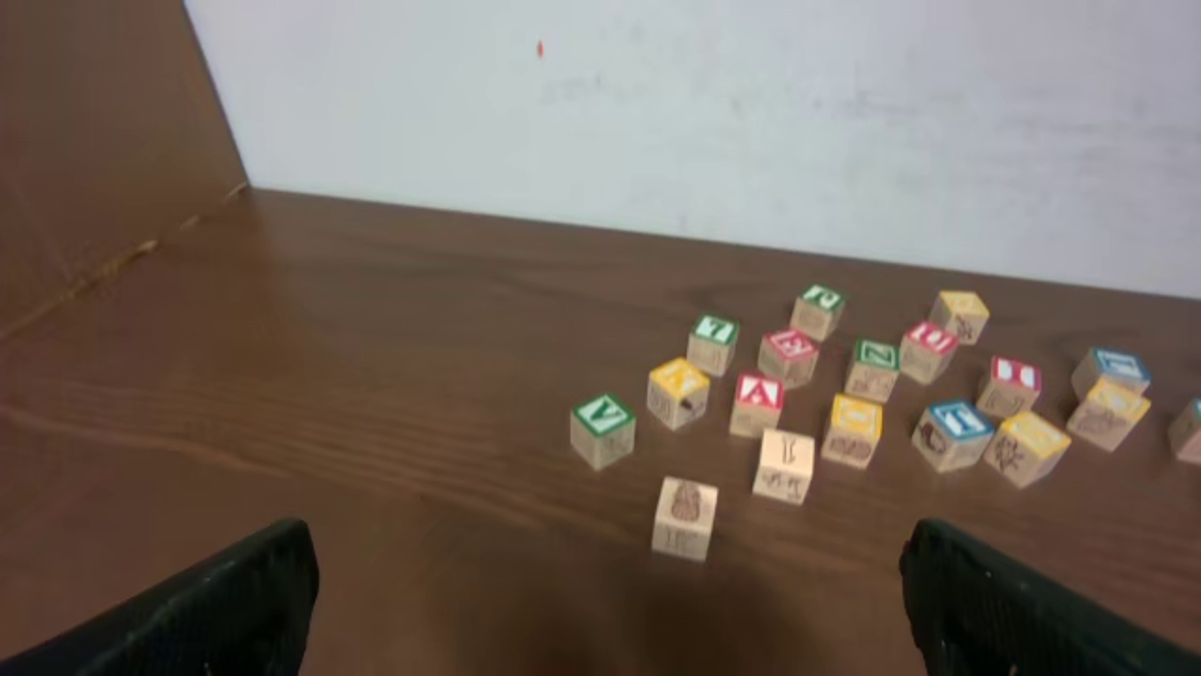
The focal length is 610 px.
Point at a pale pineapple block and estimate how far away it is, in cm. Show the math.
Pixel: (1111, 410)
Edges: (1090, 441), (1125, 389)
Span in pixels = sqrt((1125 - 1090)^2 + (441 - 389)^2) = 63 px
True span ≈ 4.0 cm
Distance = focal length * true span / span in pixels = 610 * 4.0 / 63 = 38.7 cm
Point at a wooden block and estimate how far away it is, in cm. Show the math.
Pixel: (1027, 447)
Edges: (1004, 476), (1046, 421)
Span in pixels = sqrt((1046 - 1004)^2 + (476 - 421)^2) = 69 px
True span ≈ 4.3 cm
Distance = focal length * true span / span in pixels = 610 * 4.3 / 69 = 38.0 cm
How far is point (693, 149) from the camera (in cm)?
56.1
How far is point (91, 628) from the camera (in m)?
0.06
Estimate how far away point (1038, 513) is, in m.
0.36
